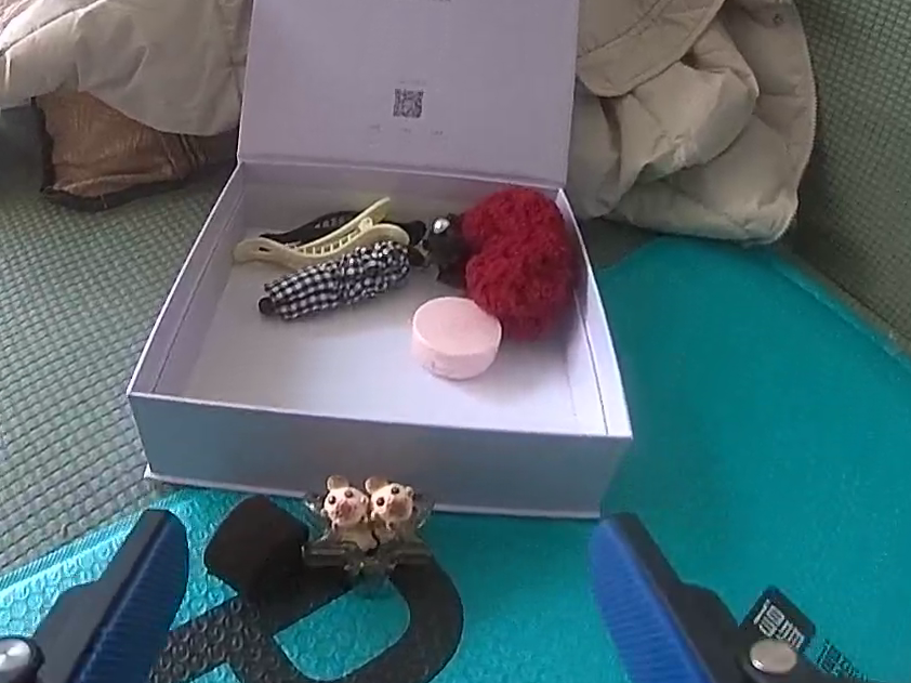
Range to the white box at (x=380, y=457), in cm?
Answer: About 28.8cm from the camera.
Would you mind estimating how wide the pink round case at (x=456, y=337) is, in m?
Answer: I'd put it at 0.050m.
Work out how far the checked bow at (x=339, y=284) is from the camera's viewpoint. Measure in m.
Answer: The camera is 0.398m from the checked bow at (x=339, y=284).
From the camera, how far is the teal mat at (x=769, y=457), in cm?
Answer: About 34.7cm from the camera.
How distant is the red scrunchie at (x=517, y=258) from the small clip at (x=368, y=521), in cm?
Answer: I'd say 17.3cm.
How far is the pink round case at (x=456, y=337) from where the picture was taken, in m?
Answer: Its depth is about 0.367m.
